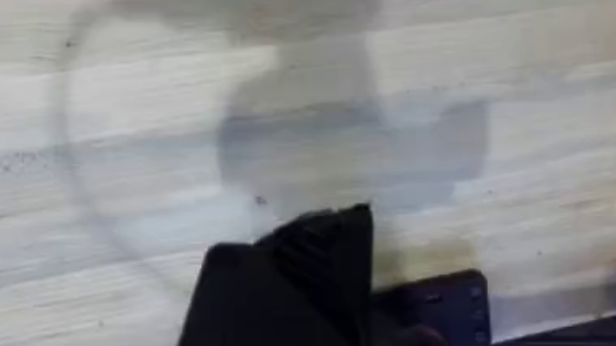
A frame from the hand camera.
Pixel x=610, y=312 is how far from the camera? Use cm. Number only.
Answer: 49.3
Pixel x=231, y=114 is how far from the camera? Use cm. Number only.
Answer: 42.4
Pixel x=530, y=103 is how far from the camera? Use cm. Number only.
Answer: 44.3
Pixel x=239, y=218 is how far from the camera? Use cm. Number only.
Answer: 44.2
Pixel x=405, y=158 is how far from the camera? Use cm. Number only.
Answer: 44.4
Pixel x=345, y=160 is how far from the camera? Use cm. Number only.
Answer: 44.0
camera to pixel x=142, y=249 distance pls
Use cm. Number only.
Answer: 44.0
Straight-line distance, pixel x=530, y=103 to pixel x=142, y=249? Use cm. Number only.
Answer: 31.0
